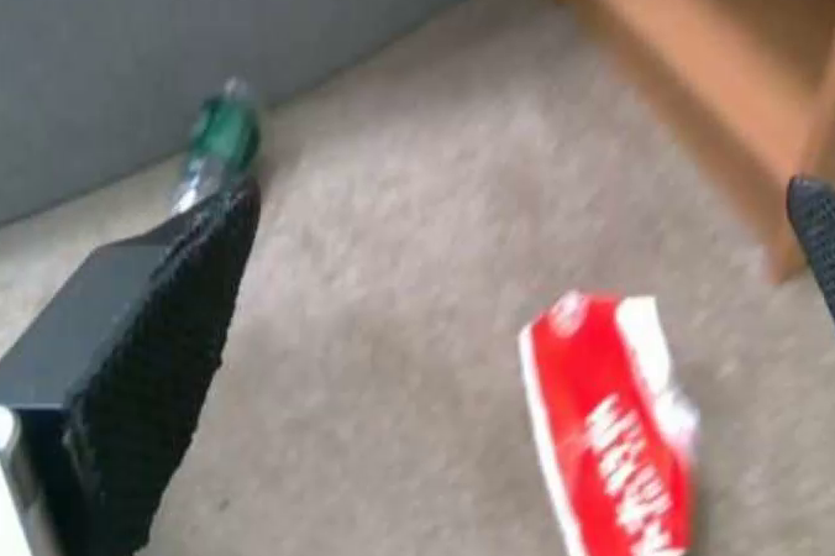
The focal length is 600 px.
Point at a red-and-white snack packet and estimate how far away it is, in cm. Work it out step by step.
Location: (614, 438)
Edges: (539, 456), (697, 416)
Size in the image = sqrt((697 - 539)^2 + (456 - 416)^2) = 163 px
Actual size ≈ 10.6 cm
Distance from the camera = focal length * actual size / size in the image = 600 * 10.6 / 163 = 39.0 cm
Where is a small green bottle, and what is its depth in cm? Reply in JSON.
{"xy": [218, 142], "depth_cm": 54.1}
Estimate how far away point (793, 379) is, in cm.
43.0
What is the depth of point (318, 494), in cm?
41.3
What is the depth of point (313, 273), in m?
0.52
